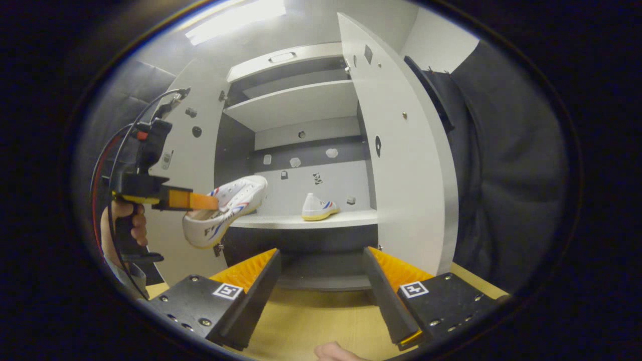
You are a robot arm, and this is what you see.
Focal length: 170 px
**How far does the camera sit from the spot at pixel <328, 110>?**
0.603 m

**Need depth of the spot at pixel <389, 261> from the camera.**
0.110 m

**Identify the one closer to the camera: the spot at pixel <371, 75> or the spot at pixel <390, 239>.**
the spot at pixel <371, 75>

**please estimate depth for the spot at pixel <352, 239>**
0.618 m

**Tell me which of the spot at pixel <232, 285> and the spot at pixel <329, 222> sits nearer to the lens.**
the spot at pixel <232, 285>

